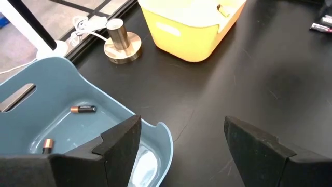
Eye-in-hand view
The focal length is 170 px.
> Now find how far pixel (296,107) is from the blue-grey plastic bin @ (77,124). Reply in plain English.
Around 46.5cm, point to point.
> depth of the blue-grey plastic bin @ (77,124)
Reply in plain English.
It's 35.6cm away.
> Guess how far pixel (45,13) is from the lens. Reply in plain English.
It's roughly 233.3cm from the lens.
